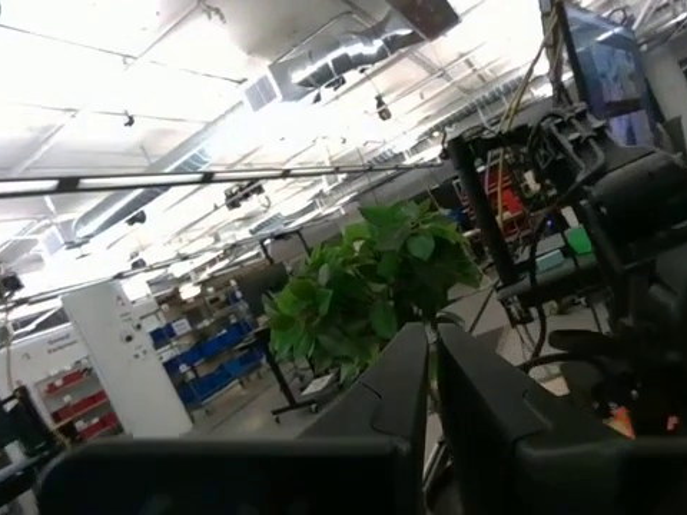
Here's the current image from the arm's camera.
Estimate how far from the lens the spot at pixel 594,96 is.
841mm.
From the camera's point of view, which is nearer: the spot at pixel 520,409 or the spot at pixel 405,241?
The spot at pixel 520,409.
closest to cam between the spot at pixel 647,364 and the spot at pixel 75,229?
The spot at pixel 647,364.
